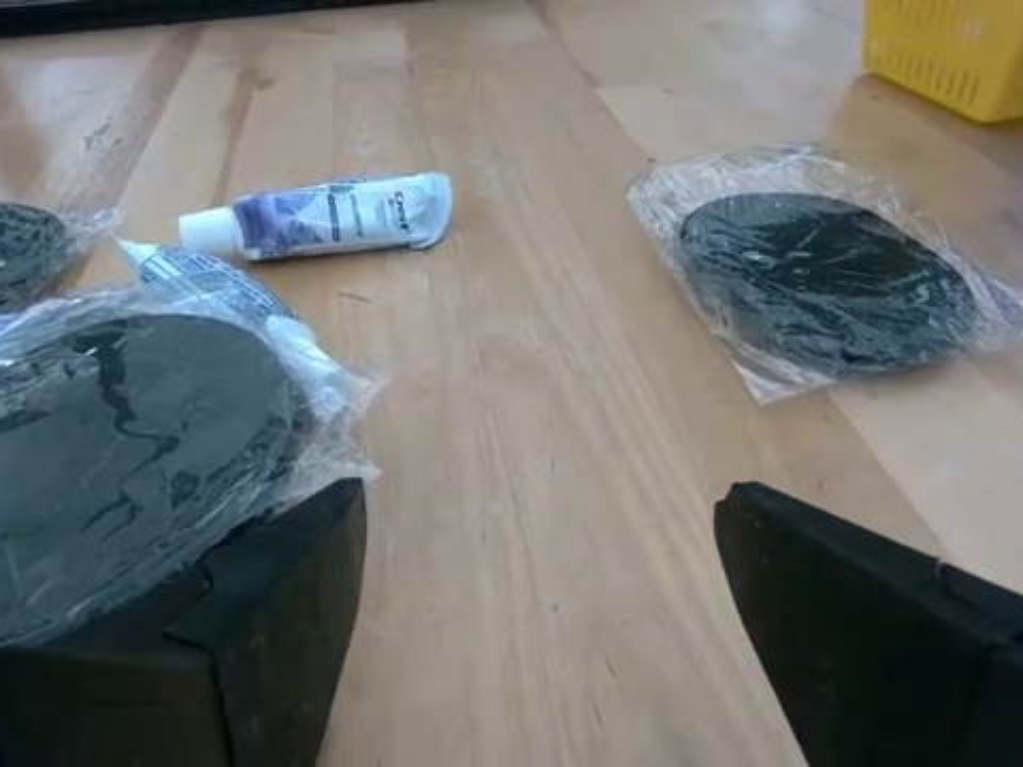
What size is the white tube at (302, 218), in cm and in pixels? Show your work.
Actual size ~ 9.9 cm
Endpoints: (179, 228), (453, 208)
Apparent size = sqrt((453 - 179)**2 + (228 - 208)**2) = 275 px
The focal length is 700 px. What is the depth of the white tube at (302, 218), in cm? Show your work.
Depth = focal length * actual size / apparent size = 700 * 9.9 / 275 = 25.2 cm
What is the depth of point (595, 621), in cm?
14.7
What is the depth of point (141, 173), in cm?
31.8
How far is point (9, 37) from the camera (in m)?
0.489
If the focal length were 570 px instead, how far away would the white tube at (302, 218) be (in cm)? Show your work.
Depth = focal length * actual size / apparent size = 570 * 9.9 / 275 = 20.5 cm
